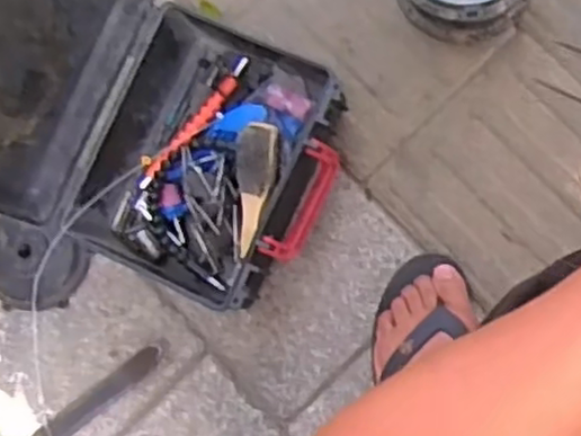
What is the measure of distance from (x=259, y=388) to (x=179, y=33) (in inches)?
16.02

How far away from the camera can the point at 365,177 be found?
0.877m

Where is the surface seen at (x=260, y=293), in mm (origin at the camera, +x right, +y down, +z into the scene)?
(-31, 86, 886)

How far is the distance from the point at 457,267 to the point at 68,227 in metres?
0.419

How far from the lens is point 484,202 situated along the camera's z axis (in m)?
0.827

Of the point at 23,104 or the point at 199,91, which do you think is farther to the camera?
the point at 199,91

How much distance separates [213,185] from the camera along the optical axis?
0.878 meters

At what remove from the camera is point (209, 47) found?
3.085ft

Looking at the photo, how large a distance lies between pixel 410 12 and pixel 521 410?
64.0 centimetres

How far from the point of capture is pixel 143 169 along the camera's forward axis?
0.938m

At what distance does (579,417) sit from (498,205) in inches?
21.37

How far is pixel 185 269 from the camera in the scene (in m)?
0.891

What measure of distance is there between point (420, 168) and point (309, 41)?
206mm

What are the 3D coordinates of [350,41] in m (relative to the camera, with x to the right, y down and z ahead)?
(0.073, -0.201, 0.906)

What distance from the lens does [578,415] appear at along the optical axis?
0.301m

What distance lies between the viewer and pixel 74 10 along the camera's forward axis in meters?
0.835

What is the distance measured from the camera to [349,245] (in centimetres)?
87.3

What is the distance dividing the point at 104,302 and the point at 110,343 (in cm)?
4.9

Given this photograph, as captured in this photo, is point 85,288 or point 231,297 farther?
point 85,288

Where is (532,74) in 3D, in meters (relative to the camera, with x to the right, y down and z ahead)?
(0.267, -0.157, 0.839)
